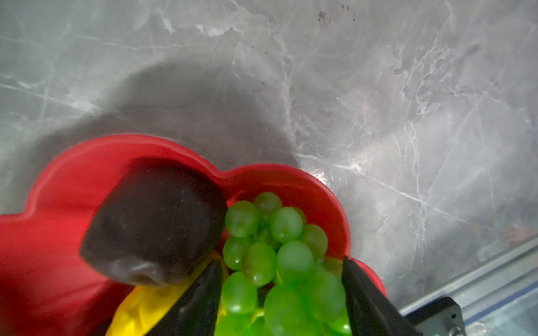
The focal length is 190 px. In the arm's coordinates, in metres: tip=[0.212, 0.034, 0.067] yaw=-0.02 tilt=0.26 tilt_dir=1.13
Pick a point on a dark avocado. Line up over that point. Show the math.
Dark avocado: pixel (154, 224)
Spot straight below the gripper: (278, 271)
Error right in the image ≈ -0.054 m
Error up in the image ≈ 0.029 m
Image right, in the arm's axes = (cos(yaw), sin(yaw)) = (cos(-0.02), sin(-0.02)) = (1.000, -0.020)
Image up, in the arm's axes = (-sin(yaw), cos(yaw)) = (0.020, 1.000)
Move = error right × image right + error up × image up = -0.054 × (1.000, -0.020) + 0.029 × (0.020, 1.000) = (-0.053, 0.030) m
Goal = tip + move = (0.212, 0.034) + (-0.053, 0.030) = (0.159, 0.064) m
Length of the move = √((-0.053)² + 0.030²) = 0.061 m
Lined up already (within 0.02 m)? 0.061 ≥ 0.02, so no
